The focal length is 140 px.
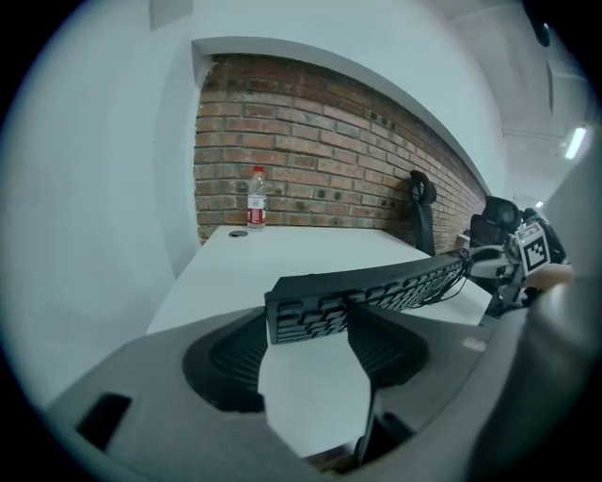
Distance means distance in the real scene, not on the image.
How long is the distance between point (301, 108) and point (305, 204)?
384 millimetres

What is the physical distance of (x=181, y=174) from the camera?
355 mm

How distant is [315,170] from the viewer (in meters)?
0.54

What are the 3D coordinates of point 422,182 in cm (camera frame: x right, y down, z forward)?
(54.0, -26.2, 51.3)

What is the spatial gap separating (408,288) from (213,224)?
2.012 feet

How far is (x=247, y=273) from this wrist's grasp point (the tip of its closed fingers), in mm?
209

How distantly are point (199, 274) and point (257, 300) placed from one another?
14.2cm

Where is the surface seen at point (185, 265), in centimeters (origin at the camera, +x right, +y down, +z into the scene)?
(-42.3, 9.1, 41.8)

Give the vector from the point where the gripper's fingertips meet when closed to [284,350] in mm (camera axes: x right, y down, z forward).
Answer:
(-32, 81, 36)

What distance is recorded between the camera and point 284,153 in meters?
0.48

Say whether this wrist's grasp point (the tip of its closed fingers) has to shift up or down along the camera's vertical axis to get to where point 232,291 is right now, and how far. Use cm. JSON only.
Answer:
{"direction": "down", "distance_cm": 3.7}

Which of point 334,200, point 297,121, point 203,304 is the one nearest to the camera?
point 203,304

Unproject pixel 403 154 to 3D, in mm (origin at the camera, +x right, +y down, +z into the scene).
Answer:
(531, -457, 610)

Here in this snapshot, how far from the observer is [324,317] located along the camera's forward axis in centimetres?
9.4

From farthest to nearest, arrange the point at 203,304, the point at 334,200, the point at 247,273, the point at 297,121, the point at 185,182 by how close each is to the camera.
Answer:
the point at 334,200
the point at 297,121
the point at 185,182
the point at 247,273
the point at 203,304

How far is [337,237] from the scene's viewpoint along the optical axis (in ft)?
1.77

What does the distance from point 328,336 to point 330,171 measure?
22.46 inches

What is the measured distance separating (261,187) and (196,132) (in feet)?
1.10

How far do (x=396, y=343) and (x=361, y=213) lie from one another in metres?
0.69

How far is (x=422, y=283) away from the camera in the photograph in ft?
0.37

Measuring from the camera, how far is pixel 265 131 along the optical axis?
1.423ft

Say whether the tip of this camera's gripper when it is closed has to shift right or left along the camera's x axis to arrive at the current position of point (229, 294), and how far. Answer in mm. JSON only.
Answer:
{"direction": "left", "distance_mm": 136}

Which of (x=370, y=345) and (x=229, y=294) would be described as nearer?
(x=370, y=345)

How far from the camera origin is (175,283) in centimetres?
20.8

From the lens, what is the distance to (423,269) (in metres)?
0.10

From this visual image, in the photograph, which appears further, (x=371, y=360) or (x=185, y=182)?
(x=185, y=182)

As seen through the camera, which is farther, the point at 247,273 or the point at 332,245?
the point at 332,245
